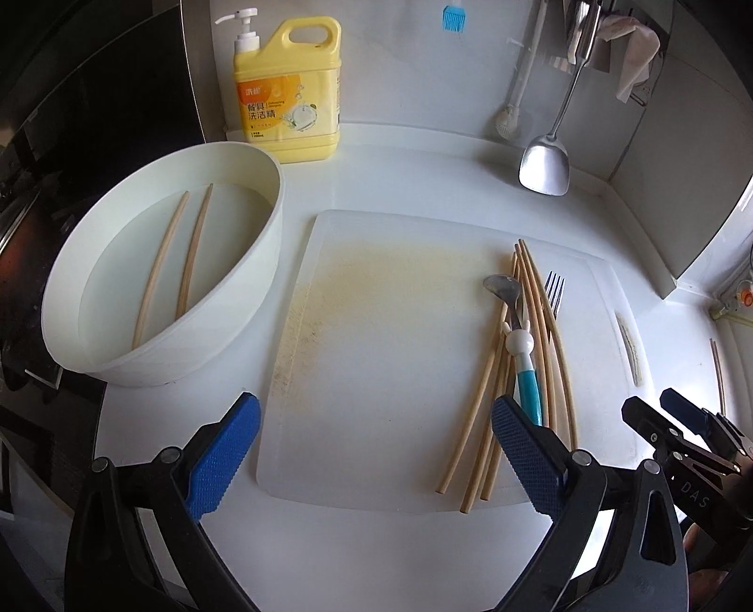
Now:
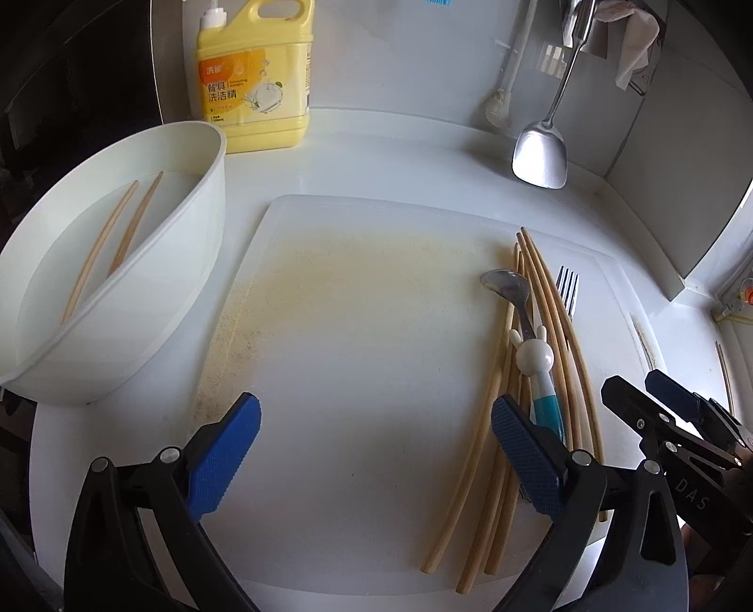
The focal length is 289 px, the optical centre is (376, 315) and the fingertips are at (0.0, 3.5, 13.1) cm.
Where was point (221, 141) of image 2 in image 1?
[277, 169]
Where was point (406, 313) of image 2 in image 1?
[427, 309]
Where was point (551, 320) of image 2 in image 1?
[536, 315]
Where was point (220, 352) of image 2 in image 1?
[291, 337]
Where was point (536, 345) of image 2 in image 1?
[520, 334]
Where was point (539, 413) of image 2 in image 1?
[521, 386]
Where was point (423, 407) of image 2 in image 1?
[437, 376]
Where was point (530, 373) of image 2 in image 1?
[515, 354]
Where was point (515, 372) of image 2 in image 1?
[505, 353]
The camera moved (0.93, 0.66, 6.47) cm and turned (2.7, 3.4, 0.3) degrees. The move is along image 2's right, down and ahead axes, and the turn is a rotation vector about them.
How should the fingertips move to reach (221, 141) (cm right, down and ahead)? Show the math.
In image 1: (277, 169)
Lens distortion: too large to triangulate
Depth ≈ 15.4 cm
Right of the camera ≈ -10.9 cm
Down from the camera ≈ -12.1 cm
Offset = (right, down, depth) − fingertips = (-10.9, -12.1, 15.4) − (0.0, 3.5, 13.1) = (-10.9, -15.6, 2.3) cm
Is that point where the fingertips would close? no
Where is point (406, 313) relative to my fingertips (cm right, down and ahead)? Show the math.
In image 1: (427, 309)
Lens distortion: small
With the camera's turn undone = (427, 309) rotated by (-2.7, -3.4, -0.3) degrees = (409, 322)
Parallax in y = 322 − 313 = 9 px, too small to triangulate
Depth ≈ 17.1 cm
Right of the camera = (x − centre x) × depth ÷ focal length = (406 − 376) × 17.1 ÷ 289 = 1.8 cm
Down from the camera = (y − centre y) × depth ÷ focal length = (313 − 315) × 17.1 ÷ 289 = -0.1 cm
Offset = (right, down, depth) − fingertips = (1.8, -0.1, 17.1) − (0.0, 3.5, 13.1) = (1.8, -3.6, 4.0) cm
Is that point where the fingertips would close? no
